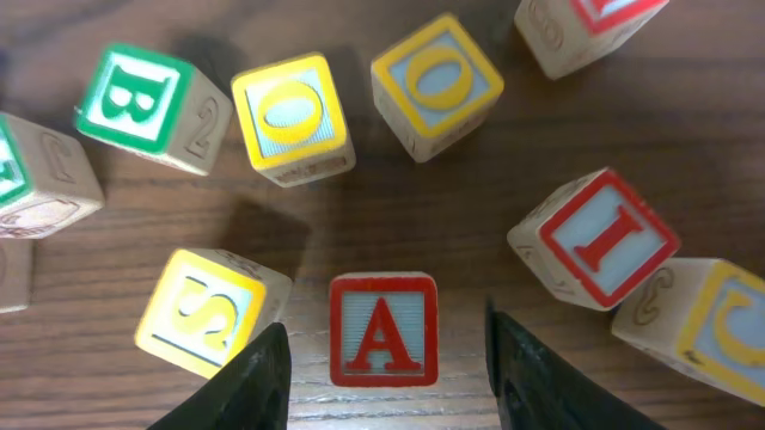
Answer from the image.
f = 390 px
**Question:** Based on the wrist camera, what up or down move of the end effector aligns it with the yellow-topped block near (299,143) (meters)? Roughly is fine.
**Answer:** up: 0.04

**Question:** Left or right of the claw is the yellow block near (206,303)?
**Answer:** left

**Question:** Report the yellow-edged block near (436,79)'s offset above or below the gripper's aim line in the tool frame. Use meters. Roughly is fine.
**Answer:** up: 0.06

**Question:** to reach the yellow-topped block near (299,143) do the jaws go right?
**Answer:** no

